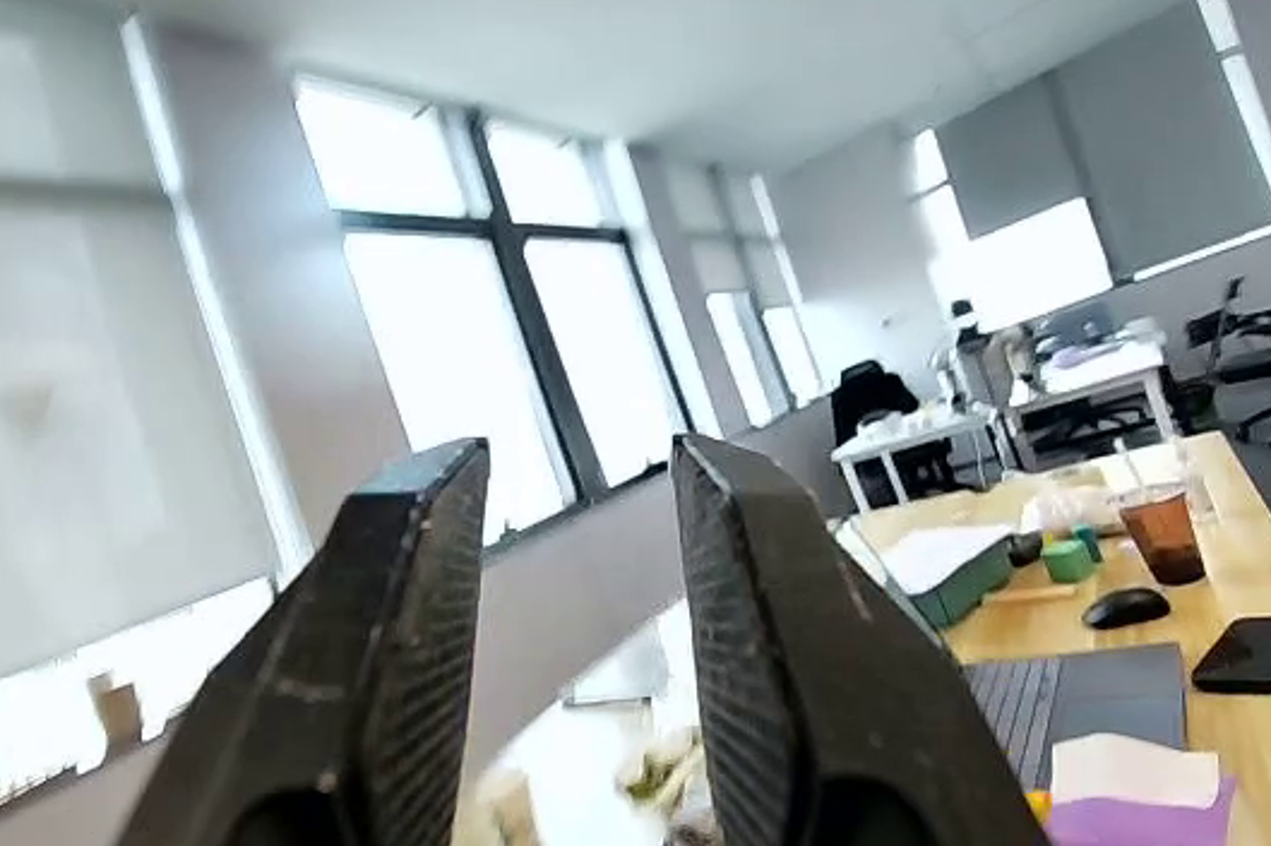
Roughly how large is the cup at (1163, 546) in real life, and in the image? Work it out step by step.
Physical span ≈ 11.4 cm
Edges: (1149, 489), (1173, 585)
Apparent span = sqrt((1173 - 1149)^2 + (585 - 489)^2) = 99 px
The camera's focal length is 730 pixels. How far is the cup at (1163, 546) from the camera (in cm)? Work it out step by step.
Depth = focal length * physical span / apparent span = 730 * 11.4 / 99 = 84.1 cm
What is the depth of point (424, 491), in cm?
7.3
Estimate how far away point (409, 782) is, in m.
0.065
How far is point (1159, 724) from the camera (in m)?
0.625
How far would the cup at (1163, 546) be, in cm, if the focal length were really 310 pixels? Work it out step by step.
Depth = focal length * physical span / apparent span = 310 * 11.4 / 99 = 35.7 cm
